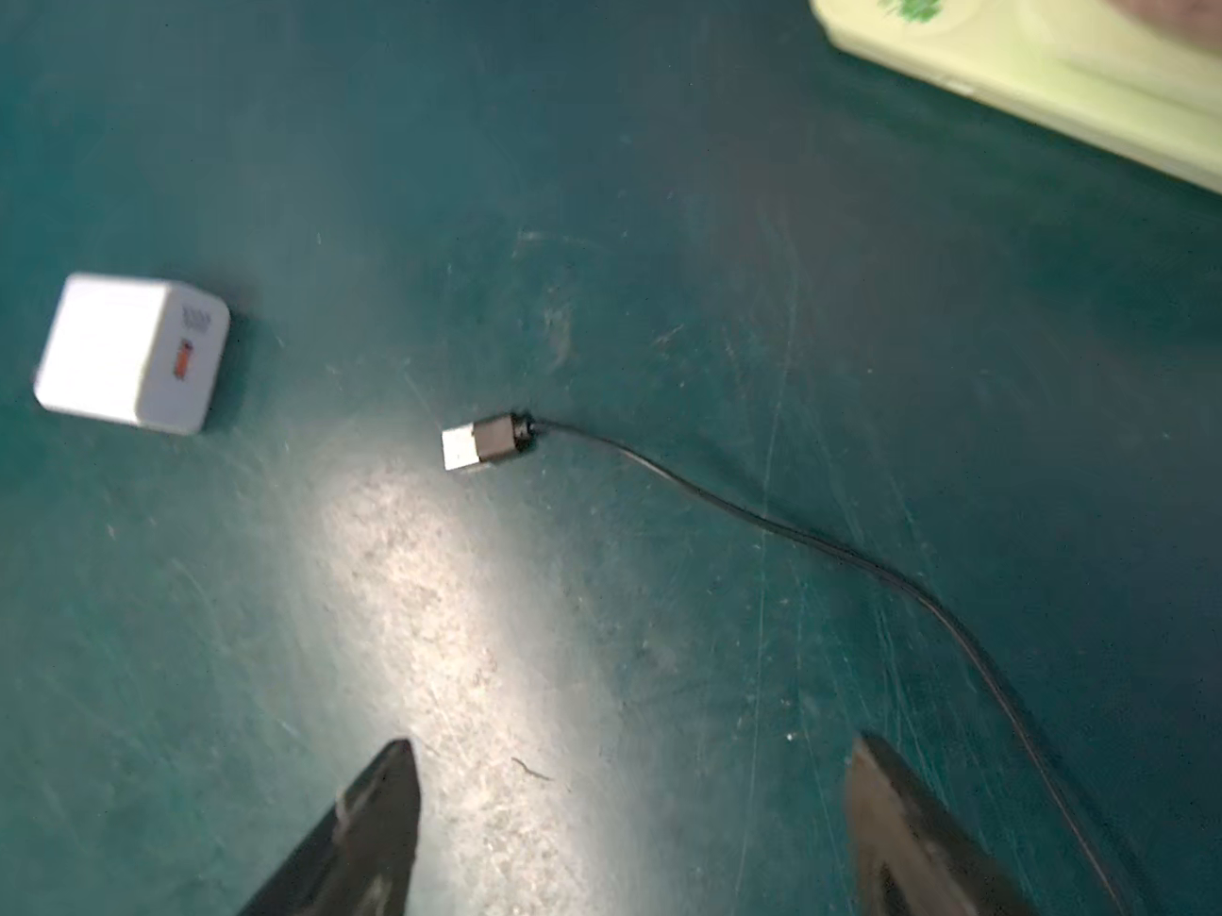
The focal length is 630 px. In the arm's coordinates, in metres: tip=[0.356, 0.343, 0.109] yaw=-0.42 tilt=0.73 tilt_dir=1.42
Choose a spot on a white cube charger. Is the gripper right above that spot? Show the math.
White cube charger: pixel (129, 352)
Going straight down, the gripper lands at: (696, 692)
Offset right in the picture: about -0.197 m
Offset up in the picture: about 0.101 m
Picture right, in the arm's axes = (cos(yaw), sin(yaw)) = (cos(-0.42), sin(-0.42)) = (0.913, -0.408)
Picture up, in the arm's axes = (-sin(yaw), cos(yaw)) = (0.408, 0.913)
Move = offset right * picture right + offset up * picture up = -0.197 * (0.913, -0.408) + 0.101 * (0.408, 0.913) = (-0.139, 0.173) m
Goal = tip + move = (0.356, 0.343) + (-0.139, 0.173) = (0.217, 0.516) m
Distance to move = sqrt((-0.139)^2 + 0.173^2) = 0.222 m
Lined up (within 0.02 m)? 0.222 >= 0.02, so no
